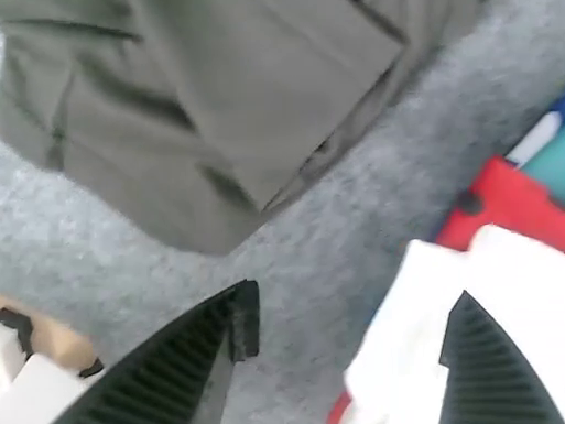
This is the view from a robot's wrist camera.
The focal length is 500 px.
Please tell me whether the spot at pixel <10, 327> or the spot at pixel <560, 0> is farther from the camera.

the spot at pixel <10, 327>

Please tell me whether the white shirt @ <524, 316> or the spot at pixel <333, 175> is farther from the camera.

the spot at pixel <333, 175>

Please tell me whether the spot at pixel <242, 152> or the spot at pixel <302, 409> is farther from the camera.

the spot at pixel <302, 409>

